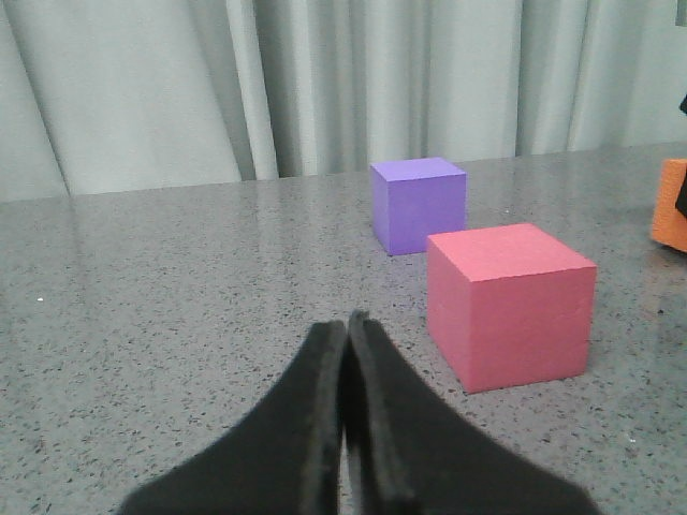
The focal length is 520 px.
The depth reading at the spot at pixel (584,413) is 230 mm.
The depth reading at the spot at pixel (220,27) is 582 mm.
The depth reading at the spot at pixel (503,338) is 239 mm.
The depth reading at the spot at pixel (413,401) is 82 mm.
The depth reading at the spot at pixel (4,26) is 533 mm.
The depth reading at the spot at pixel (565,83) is 658 mm.
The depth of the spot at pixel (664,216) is 380 mm.
